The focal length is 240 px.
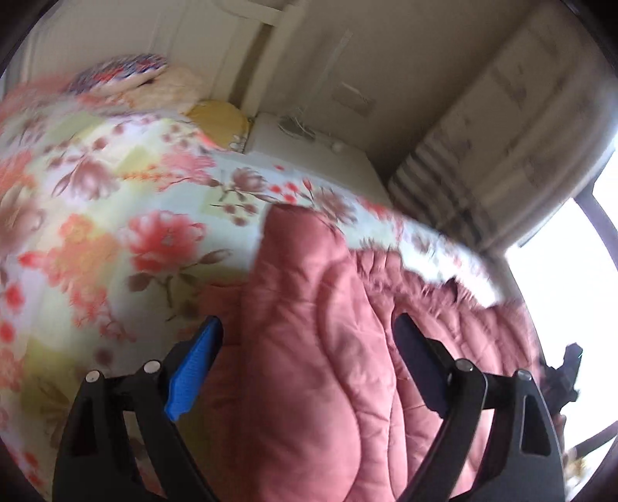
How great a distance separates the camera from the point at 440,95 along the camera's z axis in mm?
804

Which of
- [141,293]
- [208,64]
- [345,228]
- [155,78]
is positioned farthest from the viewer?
[208,64]

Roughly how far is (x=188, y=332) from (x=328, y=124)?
1.037m

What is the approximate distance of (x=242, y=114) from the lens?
2.654 feet

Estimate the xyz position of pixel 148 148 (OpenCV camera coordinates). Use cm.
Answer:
(-20.3, -13.6, 23.2)

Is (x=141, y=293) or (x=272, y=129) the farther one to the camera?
(x=272, y=129)

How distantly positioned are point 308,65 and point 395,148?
0.594m

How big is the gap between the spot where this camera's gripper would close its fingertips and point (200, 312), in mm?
106

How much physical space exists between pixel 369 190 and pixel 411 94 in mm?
545

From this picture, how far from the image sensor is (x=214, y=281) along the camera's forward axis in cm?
20.8

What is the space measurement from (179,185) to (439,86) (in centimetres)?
115.4

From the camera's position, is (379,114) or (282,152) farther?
(379,114)

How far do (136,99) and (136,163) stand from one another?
0.489 meters

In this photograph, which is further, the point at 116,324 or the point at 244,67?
the point at 244,67

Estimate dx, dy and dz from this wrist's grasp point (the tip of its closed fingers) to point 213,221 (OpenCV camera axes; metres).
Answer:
(-0.102, -0.071, 0.115)

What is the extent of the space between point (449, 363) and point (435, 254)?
0.445 meters

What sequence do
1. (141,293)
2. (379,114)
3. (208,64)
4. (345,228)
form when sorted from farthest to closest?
(379,114)
(208,64)
(345,228)
(141,293)

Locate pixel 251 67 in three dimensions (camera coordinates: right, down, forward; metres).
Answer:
(-0.219, -0.737, 0.704)

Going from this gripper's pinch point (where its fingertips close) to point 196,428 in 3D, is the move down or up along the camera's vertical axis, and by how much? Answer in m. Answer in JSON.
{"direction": "down", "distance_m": 0.091}

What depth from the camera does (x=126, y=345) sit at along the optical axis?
0.447 feet

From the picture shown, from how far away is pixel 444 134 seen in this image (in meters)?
0.737

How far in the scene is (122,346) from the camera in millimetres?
133

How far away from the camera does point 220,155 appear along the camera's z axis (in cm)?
31.8

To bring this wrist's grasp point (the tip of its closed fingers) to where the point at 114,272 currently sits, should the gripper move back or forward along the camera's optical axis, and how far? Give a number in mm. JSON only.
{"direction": "forward", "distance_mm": 29}

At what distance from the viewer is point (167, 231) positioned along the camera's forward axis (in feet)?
0.692

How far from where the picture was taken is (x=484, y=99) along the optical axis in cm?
57.9

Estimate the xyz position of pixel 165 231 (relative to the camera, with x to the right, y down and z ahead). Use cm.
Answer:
(-14.3, -2.4, 21.0)
